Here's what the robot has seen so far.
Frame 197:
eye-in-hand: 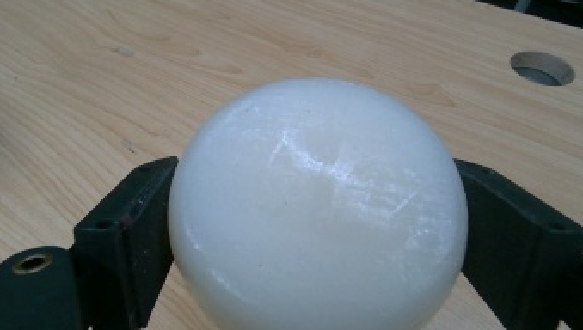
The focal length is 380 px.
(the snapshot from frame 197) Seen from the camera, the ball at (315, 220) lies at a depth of 73 millimeters.
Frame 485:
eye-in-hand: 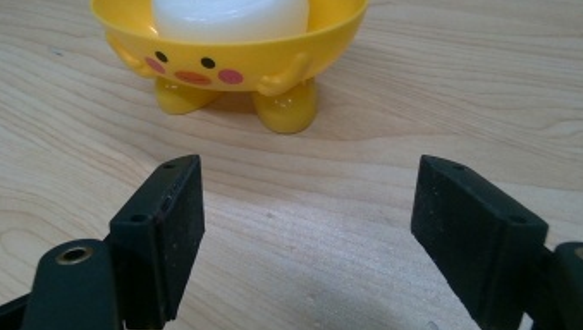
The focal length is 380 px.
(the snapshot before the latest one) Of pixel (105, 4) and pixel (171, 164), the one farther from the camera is pixel (105, 4).
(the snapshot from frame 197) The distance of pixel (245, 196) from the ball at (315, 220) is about 15 millimeters.
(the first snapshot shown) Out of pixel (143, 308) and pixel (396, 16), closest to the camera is pixel (143, 308).
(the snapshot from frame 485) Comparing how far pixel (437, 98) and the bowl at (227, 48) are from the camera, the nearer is the bowl at (227, 48).
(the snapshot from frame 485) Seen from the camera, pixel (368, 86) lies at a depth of 196 millimeters.
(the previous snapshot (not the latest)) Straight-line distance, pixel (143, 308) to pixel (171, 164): 35 millimeters.
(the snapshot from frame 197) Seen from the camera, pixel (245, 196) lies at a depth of 76 millimeters.
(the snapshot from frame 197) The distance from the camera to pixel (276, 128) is 81 millimeters.
